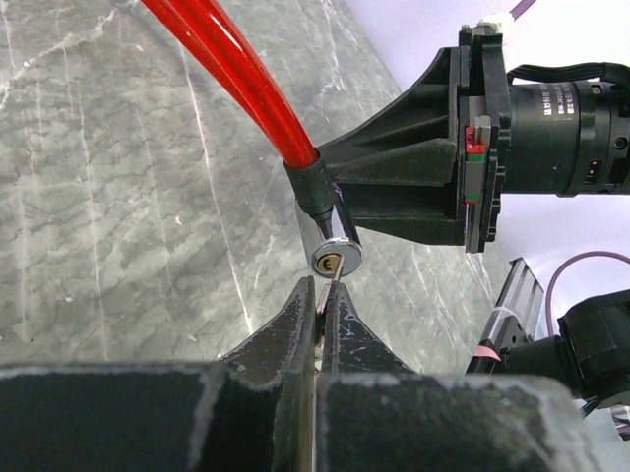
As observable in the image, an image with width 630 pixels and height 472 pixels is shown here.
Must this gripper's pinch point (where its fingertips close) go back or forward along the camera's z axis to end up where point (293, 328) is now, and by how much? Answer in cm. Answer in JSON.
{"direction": "back", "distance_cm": 5.2}

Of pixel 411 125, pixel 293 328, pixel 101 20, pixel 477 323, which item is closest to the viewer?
pixel 293 328

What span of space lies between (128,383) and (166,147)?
0.831ft

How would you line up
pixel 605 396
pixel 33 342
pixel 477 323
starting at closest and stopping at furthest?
pixel 33 342, pixel 605 396, pixel 477 323

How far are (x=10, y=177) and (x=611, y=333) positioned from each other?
426 millimetres

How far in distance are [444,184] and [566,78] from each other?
8.2 cm

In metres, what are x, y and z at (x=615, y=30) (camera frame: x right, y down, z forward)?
(0.386, -0.264, 0.516)

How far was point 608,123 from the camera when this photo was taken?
0.182 metres

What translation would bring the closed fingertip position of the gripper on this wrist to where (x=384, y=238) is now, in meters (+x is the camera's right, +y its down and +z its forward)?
(0.061, -0.016, 0.249)

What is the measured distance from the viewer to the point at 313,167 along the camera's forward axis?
0.170 metres

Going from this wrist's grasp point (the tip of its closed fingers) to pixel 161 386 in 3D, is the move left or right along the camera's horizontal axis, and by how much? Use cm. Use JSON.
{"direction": "left", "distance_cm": 1.6}

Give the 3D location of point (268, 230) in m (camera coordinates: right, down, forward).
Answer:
(-0.031, -0.004, 0.295)

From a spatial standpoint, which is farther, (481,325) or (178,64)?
(481,325)

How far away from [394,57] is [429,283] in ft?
1.421

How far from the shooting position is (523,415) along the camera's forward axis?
3.1cm

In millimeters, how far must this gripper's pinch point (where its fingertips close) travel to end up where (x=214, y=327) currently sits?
105

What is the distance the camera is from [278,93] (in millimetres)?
154

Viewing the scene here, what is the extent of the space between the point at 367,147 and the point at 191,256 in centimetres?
11.4

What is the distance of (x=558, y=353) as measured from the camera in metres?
0.382

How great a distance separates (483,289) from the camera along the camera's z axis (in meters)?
0.508

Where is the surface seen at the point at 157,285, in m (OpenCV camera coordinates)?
(-0.079, 0.025, 0.221)

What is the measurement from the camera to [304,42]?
47.5cm

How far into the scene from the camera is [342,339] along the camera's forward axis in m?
0.091

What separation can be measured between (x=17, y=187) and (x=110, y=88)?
0.091 m

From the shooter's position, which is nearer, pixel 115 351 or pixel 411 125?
pixel 115 351

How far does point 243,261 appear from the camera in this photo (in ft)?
0.877
